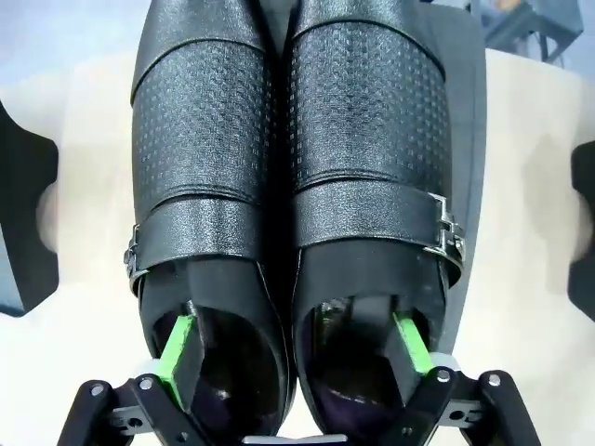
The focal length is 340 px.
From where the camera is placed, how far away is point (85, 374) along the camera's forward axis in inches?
12.18

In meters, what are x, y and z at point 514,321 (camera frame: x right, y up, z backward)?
(0.220, -0.095, -0.283)

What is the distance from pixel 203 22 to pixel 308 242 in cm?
10.6

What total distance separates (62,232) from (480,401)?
15.02 inches

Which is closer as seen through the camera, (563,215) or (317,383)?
(317,383)

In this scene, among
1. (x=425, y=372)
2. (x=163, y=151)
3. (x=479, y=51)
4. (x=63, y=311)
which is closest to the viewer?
(x=425, y=372)

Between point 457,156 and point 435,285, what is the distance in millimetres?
111

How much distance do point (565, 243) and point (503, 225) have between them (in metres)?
0.09

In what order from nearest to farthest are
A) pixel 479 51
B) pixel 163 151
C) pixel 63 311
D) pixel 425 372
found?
1. pixel 425 372
2. pixel 163 151
3. pixel 479 51
4. pixel 63 311

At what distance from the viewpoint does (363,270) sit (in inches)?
3.93

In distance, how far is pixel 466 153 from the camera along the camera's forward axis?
182 mm

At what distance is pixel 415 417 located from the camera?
0.07 metres

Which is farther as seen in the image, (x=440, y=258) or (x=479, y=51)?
(x=479, y=51)

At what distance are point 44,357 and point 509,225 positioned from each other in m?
0.54

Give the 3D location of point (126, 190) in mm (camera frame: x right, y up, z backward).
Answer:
(-164, 36, -297)

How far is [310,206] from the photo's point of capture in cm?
11.0

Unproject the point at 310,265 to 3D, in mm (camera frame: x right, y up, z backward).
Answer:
(4, -12, -108)

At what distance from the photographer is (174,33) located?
4.96 inches

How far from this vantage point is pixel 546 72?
26.9 centimetres

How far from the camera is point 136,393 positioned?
0.278ft

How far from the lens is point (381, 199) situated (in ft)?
0.34

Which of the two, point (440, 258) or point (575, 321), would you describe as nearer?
point (440, 258)

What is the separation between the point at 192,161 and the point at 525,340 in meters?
0.35
